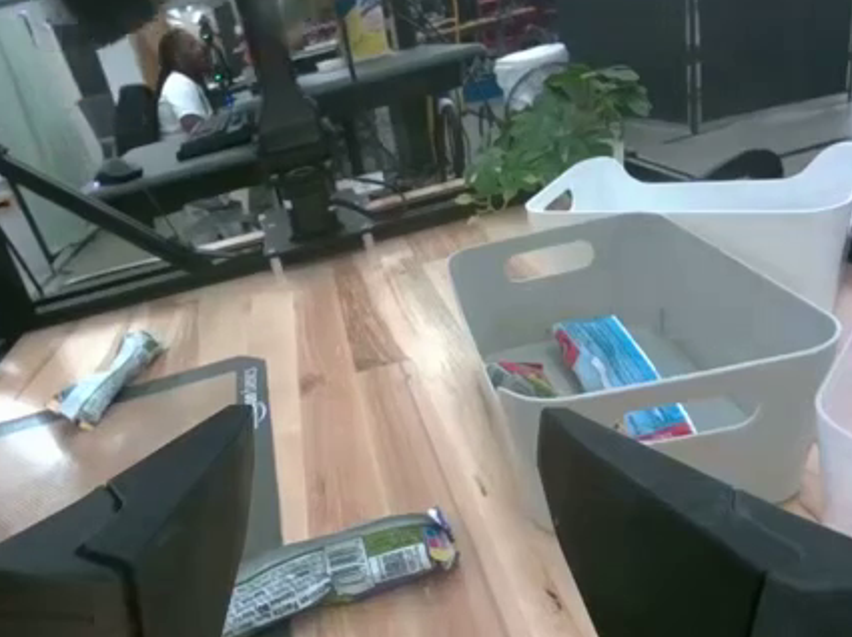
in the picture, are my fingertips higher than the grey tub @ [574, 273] No.
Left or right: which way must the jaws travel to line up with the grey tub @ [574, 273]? Right, that's it.
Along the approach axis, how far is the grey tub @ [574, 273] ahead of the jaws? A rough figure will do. Something like 0.33 m.
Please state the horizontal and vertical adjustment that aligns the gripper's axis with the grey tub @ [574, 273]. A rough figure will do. It's 0.15 m to the right and 0.07 m down in the gripper's frame.
